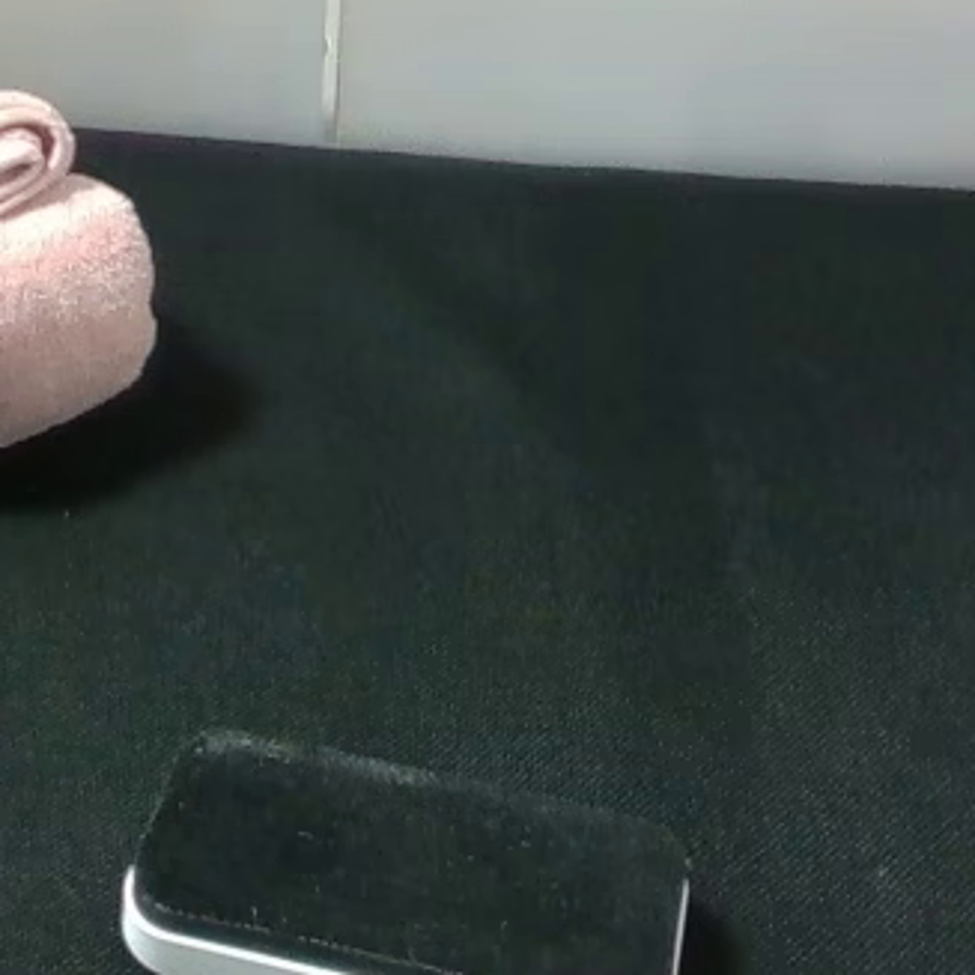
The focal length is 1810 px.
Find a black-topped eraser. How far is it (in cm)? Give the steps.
Location: (406, 907)
Endpoints: (142, 848), (678, 966)
Size in pixels = √((678 − 142)² + (966 − 848)²) = 549 px
Actual size ≈ 12.4 cm
Distance = focal length × actual size / size in pixels = 1810 × 12.4 / 549 = 40.9 cm
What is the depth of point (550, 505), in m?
0.546
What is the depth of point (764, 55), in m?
0.659
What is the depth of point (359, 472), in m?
0.551
